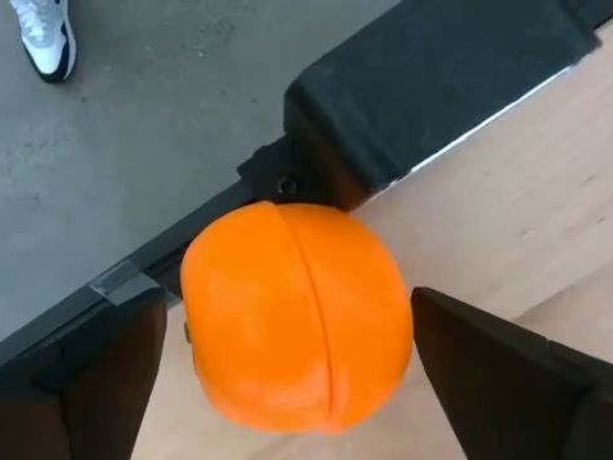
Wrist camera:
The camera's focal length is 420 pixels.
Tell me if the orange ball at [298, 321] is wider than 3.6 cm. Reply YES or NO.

YES

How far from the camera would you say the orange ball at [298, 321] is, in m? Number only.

0.077

